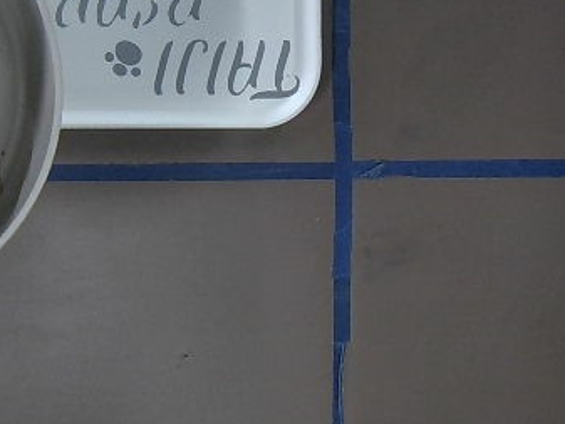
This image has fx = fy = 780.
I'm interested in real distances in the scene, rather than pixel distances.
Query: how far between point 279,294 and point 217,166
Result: roughly 82 millimetres
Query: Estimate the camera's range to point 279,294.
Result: roughly 454 millimetres
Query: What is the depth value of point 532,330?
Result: roughly 449 millimetres
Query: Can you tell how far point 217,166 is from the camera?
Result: roughly 446 millimetres
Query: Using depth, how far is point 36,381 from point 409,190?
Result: roughly 247 millimetres
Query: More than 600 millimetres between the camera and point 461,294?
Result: no
